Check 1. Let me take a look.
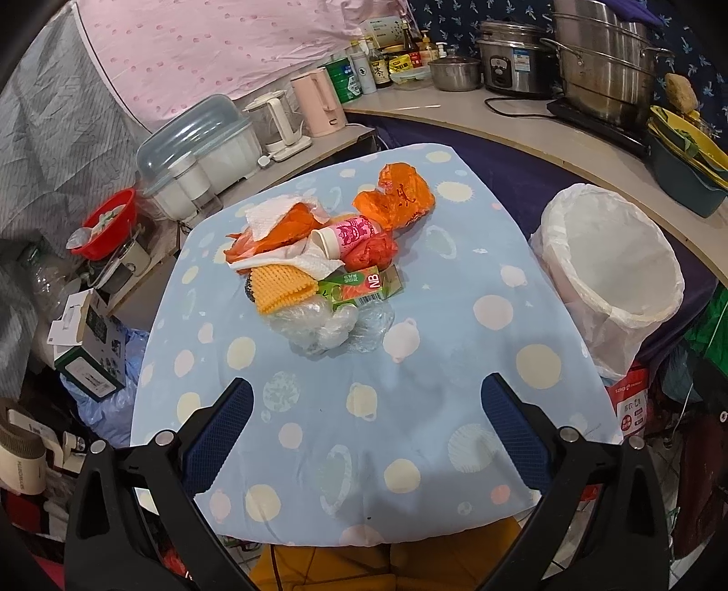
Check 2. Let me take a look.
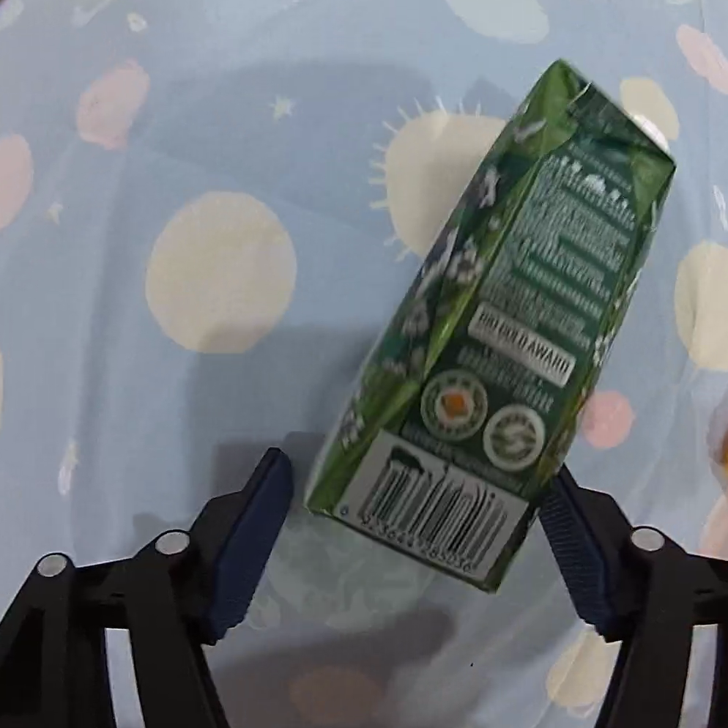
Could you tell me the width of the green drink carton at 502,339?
4.6 cm.
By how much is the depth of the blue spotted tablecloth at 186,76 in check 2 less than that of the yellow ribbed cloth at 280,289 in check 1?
14.3 cm.
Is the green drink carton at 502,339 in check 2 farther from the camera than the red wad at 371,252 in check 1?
No.
